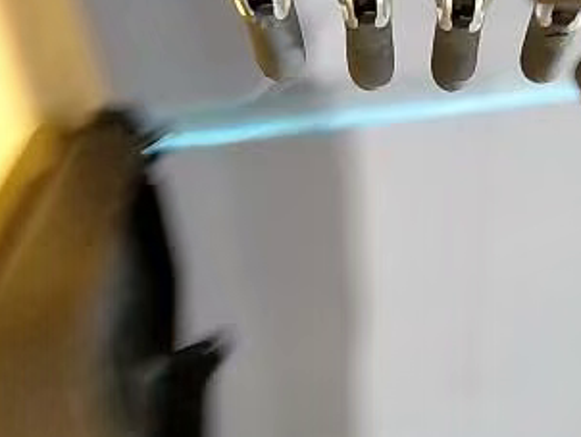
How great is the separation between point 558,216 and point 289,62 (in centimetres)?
70.4

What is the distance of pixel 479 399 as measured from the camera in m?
0.90

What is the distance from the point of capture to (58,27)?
1.323 ft

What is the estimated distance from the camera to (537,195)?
750 mm

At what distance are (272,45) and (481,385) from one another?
84.2 centimetres

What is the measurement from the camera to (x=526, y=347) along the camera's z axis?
0.86 meters

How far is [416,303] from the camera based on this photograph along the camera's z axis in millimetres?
810

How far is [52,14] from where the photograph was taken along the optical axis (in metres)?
0.39

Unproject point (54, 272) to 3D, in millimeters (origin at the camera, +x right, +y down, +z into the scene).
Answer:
(-81, 18, 226)

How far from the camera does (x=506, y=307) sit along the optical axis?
2.703ft

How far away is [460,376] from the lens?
34.41 inches

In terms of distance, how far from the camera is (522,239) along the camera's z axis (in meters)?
0.78

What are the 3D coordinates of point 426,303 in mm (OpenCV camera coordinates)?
(193, 121, 812)

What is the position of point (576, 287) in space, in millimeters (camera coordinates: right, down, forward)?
(429, 108, 820)
